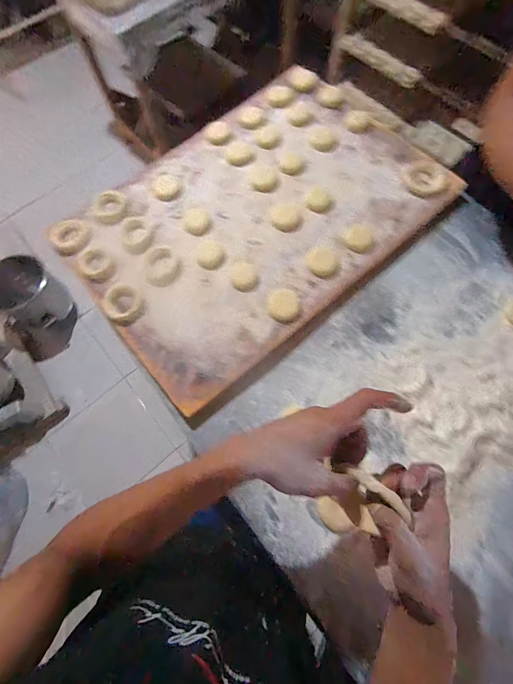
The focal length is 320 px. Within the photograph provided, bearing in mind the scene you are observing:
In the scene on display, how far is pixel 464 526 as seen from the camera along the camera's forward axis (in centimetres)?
41.1

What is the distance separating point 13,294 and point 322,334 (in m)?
1.585

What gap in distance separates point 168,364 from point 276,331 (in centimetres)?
17.3

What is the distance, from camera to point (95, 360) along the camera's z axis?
1602 mm

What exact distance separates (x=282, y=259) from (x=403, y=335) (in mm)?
230

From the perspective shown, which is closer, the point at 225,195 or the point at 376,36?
the point at 225,195

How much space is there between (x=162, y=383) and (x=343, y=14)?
1755 mm

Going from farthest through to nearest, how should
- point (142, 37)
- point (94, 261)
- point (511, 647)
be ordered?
point (142, 37), point (94, 261), point (511, 647)

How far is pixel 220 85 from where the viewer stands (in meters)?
1.695

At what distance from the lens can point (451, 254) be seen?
0.543 metres

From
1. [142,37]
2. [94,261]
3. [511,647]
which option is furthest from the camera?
[142,37]

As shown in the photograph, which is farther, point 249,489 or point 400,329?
point 400,329

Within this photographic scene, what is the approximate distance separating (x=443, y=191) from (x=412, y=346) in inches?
11.26

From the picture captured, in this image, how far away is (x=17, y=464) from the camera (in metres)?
1.339

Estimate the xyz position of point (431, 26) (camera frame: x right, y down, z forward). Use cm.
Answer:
(69.5, -125.5, 126.0)

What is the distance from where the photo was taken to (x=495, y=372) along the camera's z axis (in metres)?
0.462

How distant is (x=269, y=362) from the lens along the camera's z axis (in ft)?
1.594

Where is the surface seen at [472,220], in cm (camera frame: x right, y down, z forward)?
(37.6, -21.1, 55.2)

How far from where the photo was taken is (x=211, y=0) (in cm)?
135.8

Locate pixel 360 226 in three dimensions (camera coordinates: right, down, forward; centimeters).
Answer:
(17.8, -19.7, 54.3)

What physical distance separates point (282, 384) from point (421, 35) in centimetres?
166.9

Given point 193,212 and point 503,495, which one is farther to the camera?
point 193,212

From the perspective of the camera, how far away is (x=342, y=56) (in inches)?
56.61
